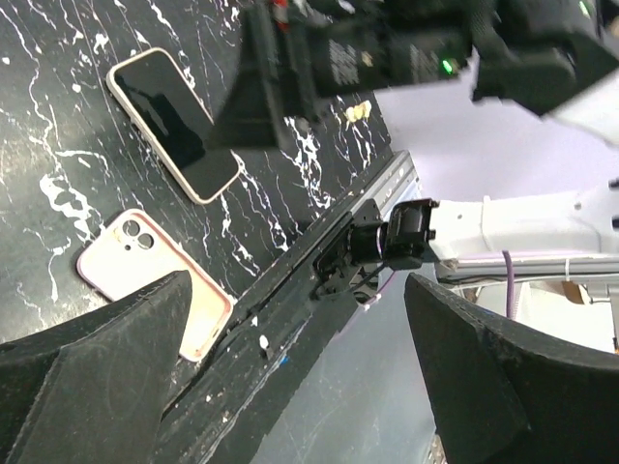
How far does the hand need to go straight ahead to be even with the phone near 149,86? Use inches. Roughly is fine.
10 in
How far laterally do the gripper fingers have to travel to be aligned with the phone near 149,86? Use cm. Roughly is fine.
Left: 15 cm
